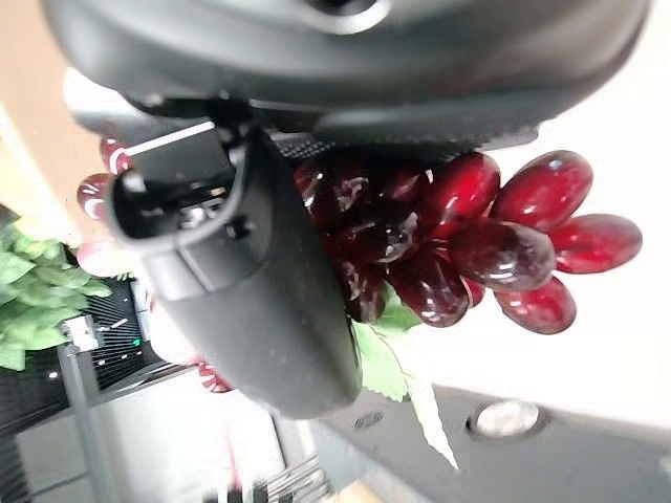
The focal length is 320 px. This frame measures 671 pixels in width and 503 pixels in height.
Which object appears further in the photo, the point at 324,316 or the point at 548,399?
the point at 548,399

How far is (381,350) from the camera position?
120 mm

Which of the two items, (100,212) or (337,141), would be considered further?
(100,212)

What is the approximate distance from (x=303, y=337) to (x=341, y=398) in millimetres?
35

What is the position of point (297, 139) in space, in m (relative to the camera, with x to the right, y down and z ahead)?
(-0.009, -0.029, 0.077)

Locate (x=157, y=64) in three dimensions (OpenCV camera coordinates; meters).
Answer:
(-0.023, -0.025, 0.041)

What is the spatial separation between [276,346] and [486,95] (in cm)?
6.1

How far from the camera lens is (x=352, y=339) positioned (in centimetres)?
10.3

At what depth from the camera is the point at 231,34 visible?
0.038 m

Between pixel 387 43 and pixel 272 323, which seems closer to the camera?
pixel 387 43

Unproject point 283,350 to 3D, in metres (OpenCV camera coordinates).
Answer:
(-0.011, 0.020, 0.071)

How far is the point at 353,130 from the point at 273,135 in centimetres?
1.8

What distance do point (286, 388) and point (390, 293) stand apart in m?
0.048

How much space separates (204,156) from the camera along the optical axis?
0.173ft

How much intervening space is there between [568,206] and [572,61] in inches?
2.39

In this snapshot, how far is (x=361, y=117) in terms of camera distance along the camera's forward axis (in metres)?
0.055

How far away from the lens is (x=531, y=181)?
0.310 ft

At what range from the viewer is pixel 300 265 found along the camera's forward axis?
0.219ft

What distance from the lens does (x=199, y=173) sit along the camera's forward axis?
0.181 feet

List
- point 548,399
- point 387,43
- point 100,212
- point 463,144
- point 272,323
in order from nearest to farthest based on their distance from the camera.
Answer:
point 387,43 → point 272,323 → point 463,144 → point 100,212 → point 548,399

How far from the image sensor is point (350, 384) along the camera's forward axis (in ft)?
0.320

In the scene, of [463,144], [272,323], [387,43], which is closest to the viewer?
[387,43]
